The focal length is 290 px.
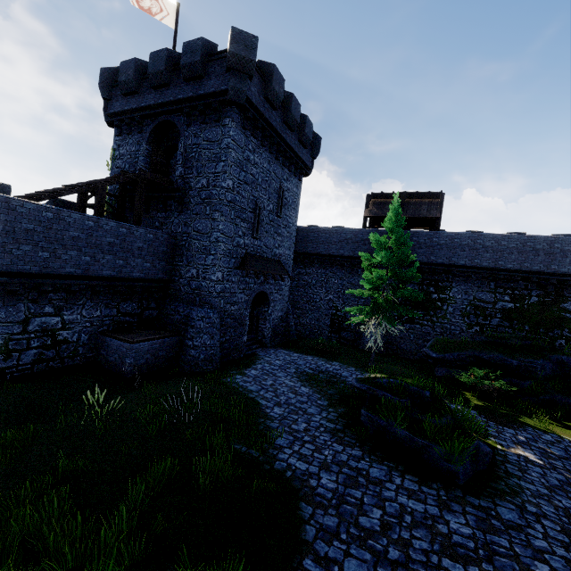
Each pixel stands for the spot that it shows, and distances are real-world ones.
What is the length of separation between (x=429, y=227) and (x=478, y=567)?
26354mm

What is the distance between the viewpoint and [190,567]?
4.70m

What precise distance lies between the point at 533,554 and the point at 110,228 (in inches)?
648

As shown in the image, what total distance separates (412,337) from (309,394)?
1467cm

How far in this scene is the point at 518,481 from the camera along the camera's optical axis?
791cm

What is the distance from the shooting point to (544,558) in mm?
5207

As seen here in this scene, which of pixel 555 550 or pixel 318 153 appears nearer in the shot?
pixel 555 550

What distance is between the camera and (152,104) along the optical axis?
1673 centimetres

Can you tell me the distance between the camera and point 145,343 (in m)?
13.1

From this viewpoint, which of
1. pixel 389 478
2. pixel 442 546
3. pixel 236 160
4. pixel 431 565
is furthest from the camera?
pixel 236 160

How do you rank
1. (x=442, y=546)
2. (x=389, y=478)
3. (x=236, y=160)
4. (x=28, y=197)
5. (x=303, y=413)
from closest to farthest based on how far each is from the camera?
(x=442, y=546) < (x=389, y=478) < (x=303, y=413) < (x=28, y=197) < (x=236, y=160)

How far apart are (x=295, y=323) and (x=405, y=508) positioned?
72.7 ft

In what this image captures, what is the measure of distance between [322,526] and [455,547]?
2.49 m

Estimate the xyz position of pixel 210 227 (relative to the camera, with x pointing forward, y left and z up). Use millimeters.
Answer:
(15352, 4054, 3094)

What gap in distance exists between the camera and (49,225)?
1081 centimetres

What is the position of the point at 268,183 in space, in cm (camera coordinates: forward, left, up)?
(1873, 114, 670)

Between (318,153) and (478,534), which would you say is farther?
(318,153)

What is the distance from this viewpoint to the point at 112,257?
1316 cm

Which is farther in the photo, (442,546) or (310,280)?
(310,280)

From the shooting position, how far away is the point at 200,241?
1562 cm

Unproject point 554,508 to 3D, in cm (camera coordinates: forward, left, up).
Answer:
(690, -650, -538)

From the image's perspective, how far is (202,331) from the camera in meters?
14.5

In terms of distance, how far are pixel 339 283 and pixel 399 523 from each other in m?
21.5
